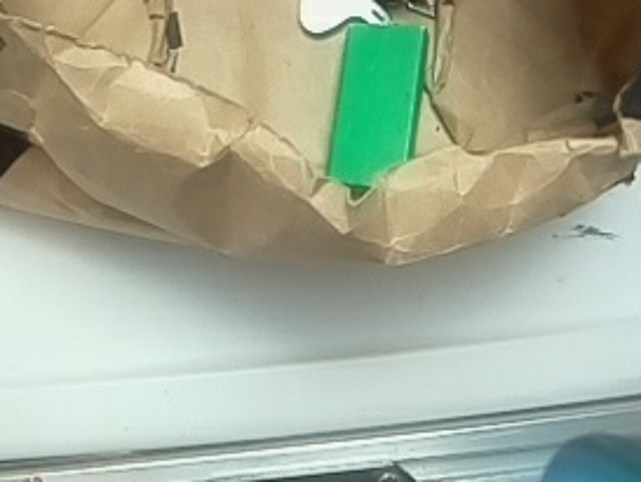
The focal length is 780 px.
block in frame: Yes
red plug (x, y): No red plug in this image
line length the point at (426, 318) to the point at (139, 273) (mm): 104
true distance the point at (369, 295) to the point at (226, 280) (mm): 52
